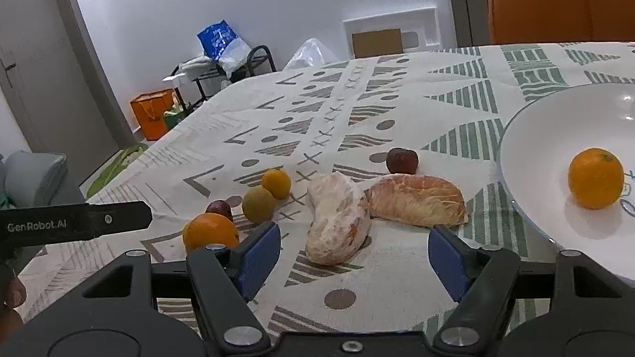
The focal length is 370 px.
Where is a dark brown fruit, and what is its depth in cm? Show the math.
Location: (400, 161)
Edges: (385, 160), (418, 161)
Span in the image = sqrt((418 - 385)^2 + (161 - 160)^2) = 33 px
True span ≈ 2.5 cm
Depth = focal length * true span / span in the image = 370 * 2.5 / 33 = 28.0 cm
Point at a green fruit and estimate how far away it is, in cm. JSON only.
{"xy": [257, 202], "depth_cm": 27.7}
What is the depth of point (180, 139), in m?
0.471
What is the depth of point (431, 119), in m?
0.338
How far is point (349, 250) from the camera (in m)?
0.225
